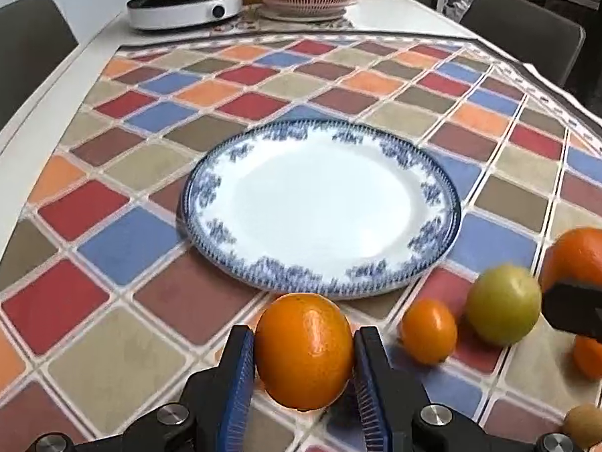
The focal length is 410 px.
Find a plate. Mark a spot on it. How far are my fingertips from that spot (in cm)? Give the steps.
Where the fingertips would meet: at (302, 341), depth ≈ 13.1 cm
Plate: at (201, 207), depth ≈ 30.5 cm
Forward = object depth - fingertip depth = 30.5 - 13.1 = 17.4 cm
Right of the fingertips ≈ -7.7 cm
Down from the fingertips ≈ -5.5 cm
Straight-line distance = √(forward² + right² + down²) = √(17.4² + (-7.7)² + (-5.5)²) = 19.8 cm
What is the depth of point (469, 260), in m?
0.285
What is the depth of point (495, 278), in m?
0.220
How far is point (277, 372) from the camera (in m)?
0.110
